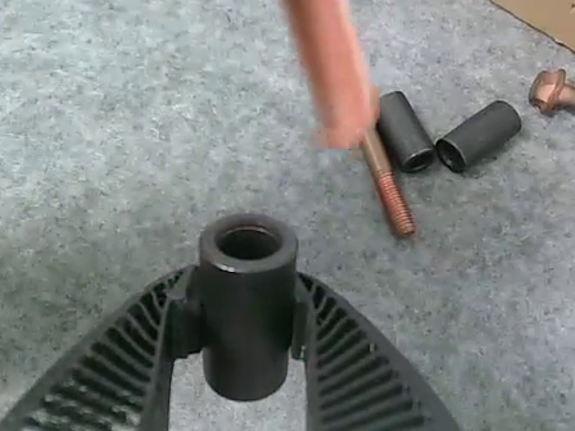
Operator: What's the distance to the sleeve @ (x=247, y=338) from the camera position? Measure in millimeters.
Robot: 117 millimeters
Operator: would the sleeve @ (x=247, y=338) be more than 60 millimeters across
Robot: No
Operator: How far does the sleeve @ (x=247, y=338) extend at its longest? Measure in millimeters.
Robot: 41 millimeters
